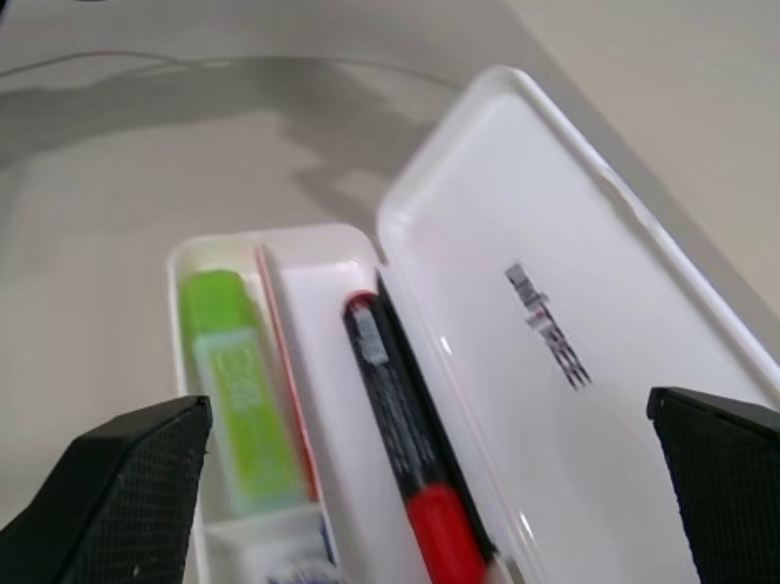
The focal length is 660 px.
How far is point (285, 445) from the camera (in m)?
0.217
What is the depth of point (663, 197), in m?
0.379
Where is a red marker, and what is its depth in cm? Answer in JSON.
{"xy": [446, 540], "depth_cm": 19.4}
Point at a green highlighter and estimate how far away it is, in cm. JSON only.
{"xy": [221, 321], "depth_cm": 24.6}
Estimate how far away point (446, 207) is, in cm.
26.6
